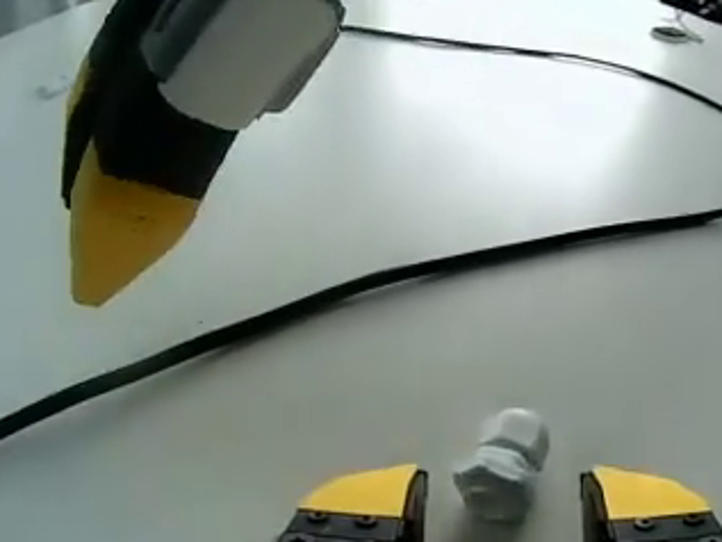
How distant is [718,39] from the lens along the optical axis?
800mm

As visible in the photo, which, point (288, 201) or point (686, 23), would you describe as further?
point (686, 23)

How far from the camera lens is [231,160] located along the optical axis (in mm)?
274

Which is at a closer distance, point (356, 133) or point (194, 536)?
point (194, 536)

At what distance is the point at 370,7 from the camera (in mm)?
595

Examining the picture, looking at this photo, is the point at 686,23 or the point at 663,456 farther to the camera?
the point at 686,23

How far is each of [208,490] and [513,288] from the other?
0.143 metres

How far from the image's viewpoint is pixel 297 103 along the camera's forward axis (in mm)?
335

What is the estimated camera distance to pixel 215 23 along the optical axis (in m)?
0.073

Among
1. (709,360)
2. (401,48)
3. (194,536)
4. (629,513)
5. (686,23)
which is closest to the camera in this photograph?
(629,513)

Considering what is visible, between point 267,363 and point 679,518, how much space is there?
0.137 m

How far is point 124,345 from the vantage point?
17.4 cm

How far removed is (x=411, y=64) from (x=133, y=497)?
393 millimetres

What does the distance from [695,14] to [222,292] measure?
1.725 metres

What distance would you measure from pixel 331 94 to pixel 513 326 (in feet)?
0.794

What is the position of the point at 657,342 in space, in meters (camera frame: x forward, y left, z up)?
(0.169, -0.119, -0.031)

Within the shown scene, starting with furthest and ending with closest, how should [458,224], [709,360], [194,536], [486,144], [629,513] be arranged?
[486,144] > [458,224] > [709,360] > [194,536] > [629,513]

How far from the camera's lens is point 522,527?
4.75 inches

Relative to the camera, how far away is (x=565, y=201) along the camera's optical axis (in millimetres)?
245

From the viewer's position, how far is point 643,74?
1.477 ft

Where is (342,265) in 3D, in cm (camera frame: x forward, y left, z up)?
(20.7, 0.8, 0.2)

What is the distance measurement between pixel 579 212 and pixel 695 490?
0.161m

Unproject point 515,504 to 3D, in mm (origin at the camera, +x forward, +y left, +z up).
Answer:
(118, -39, -66)
